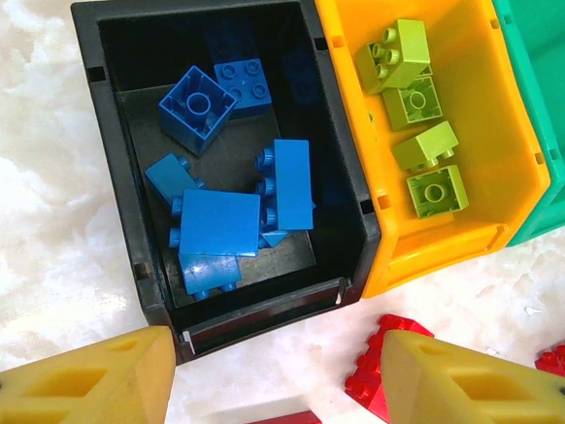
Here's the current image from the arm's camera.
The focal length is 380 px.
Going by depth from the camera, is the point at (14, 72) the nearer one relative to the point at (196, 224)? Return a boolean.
False
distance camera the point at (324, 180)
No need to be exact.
22 centimeters
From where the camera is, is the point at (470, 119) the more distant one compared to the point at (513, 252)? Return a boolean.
False
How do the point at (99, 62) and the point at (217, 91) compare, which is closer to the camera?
The point at (99, 62)
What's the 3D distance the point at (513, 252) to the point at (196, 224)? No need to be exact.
27 centimeters
